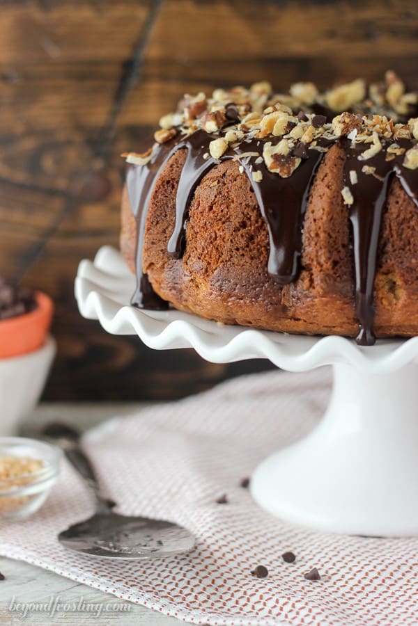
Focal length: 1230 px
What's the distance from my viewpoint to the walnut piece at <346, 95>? roughly 25.3 inches
